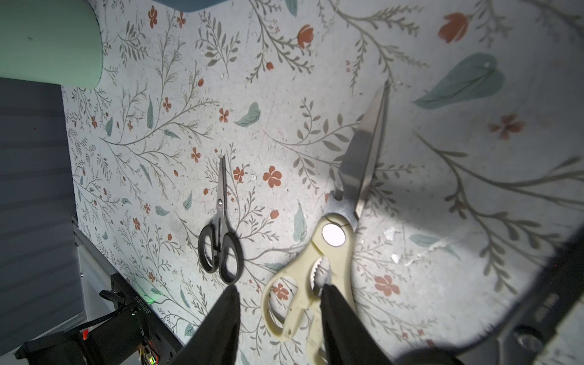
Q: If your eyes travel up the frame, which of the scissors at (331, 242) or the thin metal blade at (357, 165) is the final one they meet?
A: the thin metal blade
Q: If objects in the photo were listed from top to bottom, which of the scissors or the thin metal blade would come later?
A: the scissors
